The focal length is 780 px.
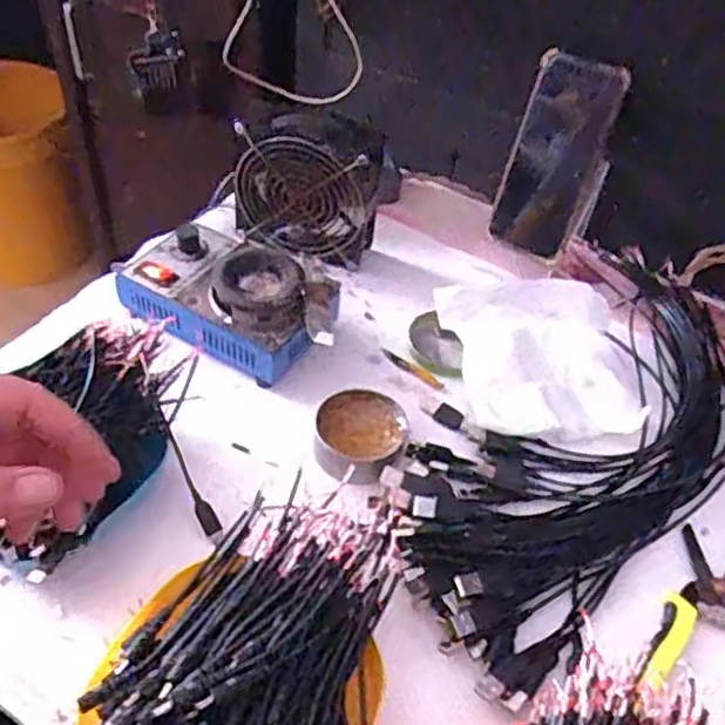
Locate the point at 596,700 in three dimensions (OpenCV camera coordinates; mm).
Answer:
(116, 167, 384)

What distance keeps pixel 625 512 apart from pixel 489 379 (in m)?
0.14

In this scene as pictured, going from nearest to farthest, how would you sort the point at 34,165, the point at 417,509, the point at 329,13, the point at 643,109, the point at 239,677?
the point at 239,677, the point at 417,509, the point at 643,109, the point at 329,13, the point at 34,165

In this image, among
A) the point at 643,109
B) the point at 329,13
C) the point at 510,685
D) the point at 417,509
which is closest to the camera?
the point at 510,685

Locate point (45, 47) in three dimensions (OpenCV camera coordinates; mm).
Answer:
(-468, -465, 1144)

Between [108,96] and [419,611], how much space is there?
917 millimetres

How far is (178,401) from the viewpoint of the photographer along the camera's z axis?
51.2cm

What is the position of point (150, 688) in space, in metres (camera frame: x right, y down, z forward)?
(-0.101, 0.155, 0.368)

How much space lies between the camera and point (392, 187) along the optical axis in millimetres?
802

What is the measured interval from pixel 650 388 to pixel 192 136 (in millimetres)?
707

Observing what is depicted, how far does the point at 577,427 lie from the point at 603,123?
0.922 ft

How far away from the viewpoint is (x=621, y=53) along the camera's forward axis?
639mm

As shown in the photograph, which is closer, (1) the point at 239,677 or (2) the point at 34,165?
(1) the point at 239,677

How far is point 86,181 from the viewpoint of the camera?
1.36 metres

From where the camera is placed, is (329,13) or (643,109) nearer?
(643,109)

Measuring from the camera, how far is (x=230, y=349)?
0.57 meters

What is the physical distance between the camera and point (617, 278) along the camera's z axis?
70.4cm

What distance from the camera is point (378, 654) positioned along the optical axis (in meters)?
0.41

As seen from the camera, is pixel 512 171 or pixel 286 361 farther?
pixel 512 171

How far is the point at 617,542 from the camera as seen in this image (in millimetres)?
507

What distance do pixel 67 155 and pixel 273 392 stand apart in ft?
3.10

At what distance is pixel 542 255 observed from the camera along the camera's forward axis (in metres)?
0.72

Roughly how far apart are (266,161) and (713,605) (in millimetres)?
465
